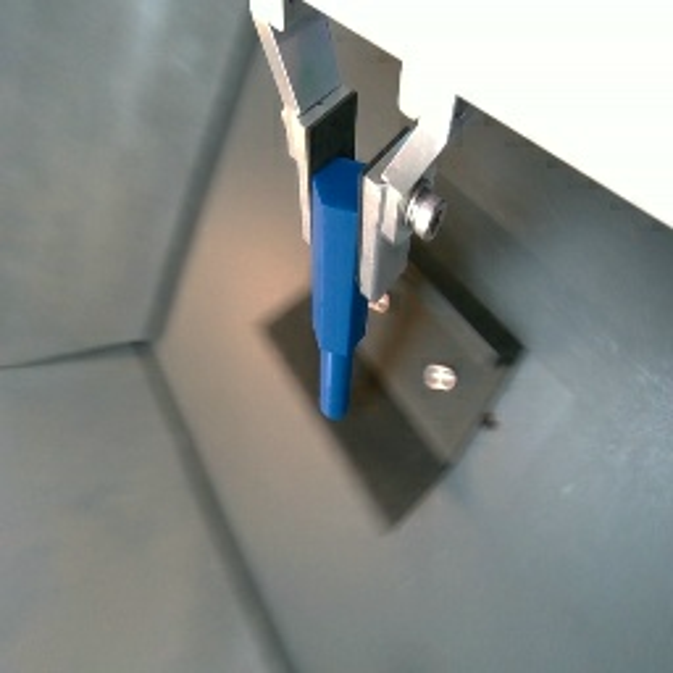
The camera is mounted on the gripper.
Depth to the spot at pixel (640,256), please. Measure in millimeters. 165
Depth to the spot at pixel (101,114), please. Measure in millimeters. 335
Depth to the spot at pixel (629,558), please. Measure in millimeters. 167
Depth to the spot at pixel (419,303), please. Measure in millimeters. 220
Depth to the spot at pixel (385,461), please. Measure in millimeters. 210
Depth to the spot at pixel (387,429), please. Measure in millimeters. 219
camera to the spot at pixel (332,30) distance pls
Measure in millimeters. 269
